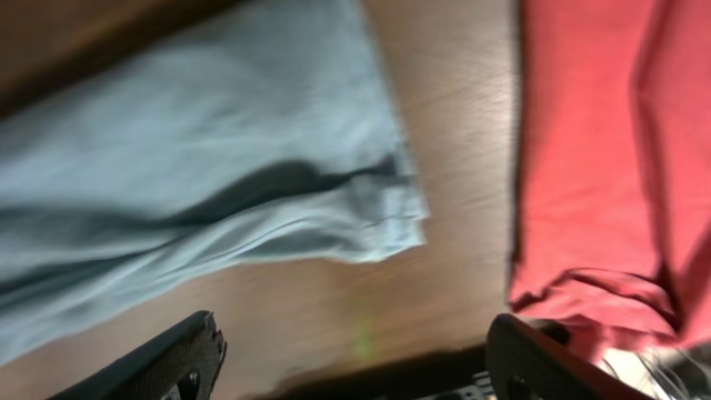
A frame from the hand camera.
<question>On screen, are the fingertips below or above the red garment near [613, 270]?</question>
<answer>The fingertips appear below the red garment near [613, 270] in the picture.</answer>
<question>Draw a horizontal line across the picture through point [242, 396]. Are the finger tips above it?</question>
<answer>Yes.</answer>
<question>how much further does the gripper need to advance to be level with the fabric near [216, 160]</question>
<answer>Along the tool axis, the fabric near [216, 160] sits beyond the tool tip by 4 inches.</answer>
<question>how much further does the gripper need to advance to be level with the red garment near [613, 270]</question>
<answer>Along the tool axis, the red garment sits beyond the tool tip by 5 inches.</answer>
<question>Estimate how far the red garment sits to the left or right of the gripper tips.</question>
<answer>Compared with the fingertips, the red garment sits off to the side by 7 inches right.</answer>
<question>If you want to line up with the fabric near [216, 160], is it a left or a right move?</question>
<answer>With the gripper as reference, the fabric near [216, 160] sits to the left.</answer>
